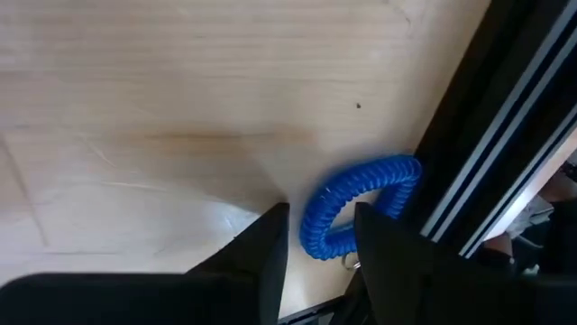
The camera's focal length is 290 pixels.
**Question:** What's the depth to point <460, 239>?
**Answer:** Approximately 14.6 centimetres.

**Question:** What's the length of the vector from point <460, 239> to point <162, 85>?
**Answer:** Approximately 15.1 centimetres.

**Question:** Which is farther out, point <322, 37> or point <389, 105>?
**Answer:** Point <389, 105>.

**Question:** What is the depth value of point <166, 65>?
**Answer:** Approximately 6.4 centimetres.

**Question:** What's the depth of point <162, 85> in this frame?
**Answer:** Approximately 6.6 centimetres.

